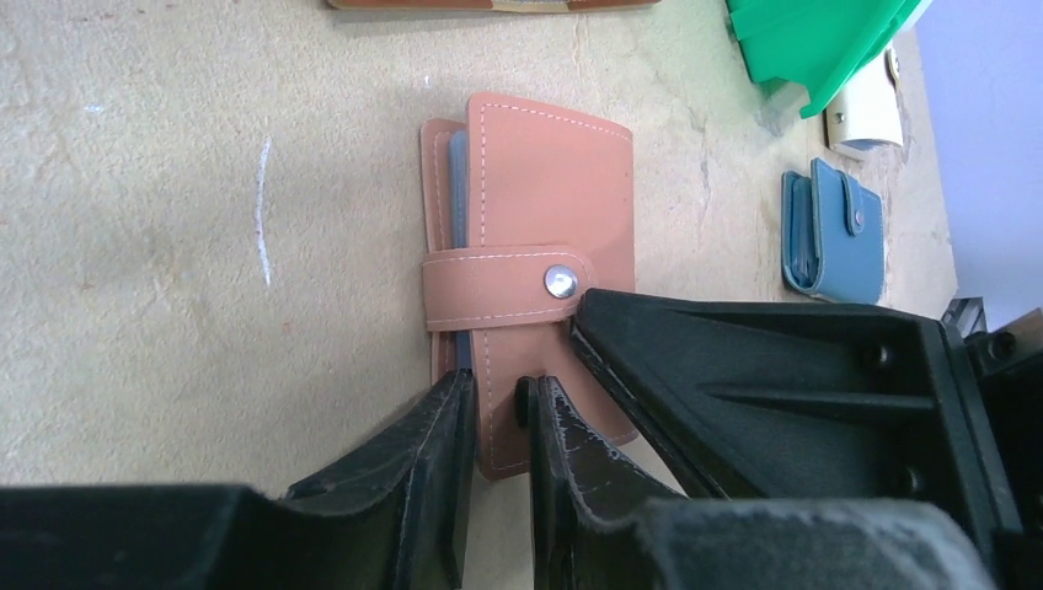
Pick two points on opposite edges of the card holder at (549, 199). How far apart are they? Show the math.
True span ≈ 6.7 cm
Edge pixels: (423, 287), (634, 285)
Apparent span = √((634 - 423)² + (287 - 285)²) = 211 px
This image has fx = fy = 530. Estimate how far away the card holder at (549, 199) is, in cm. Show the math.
Depth = focal length × true span / apparent span = 530 × 6.7 / 211 = 16.8 cm
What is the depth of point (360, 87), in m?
0.15
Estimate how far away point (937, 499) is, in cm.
10.9
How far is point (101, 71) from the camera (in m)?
0.11
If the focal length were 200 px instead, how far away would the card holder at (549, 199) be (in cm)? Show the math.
Depth = focal length × true span / apparent span = 200 × 6.7 / 211 = 6.4 cm
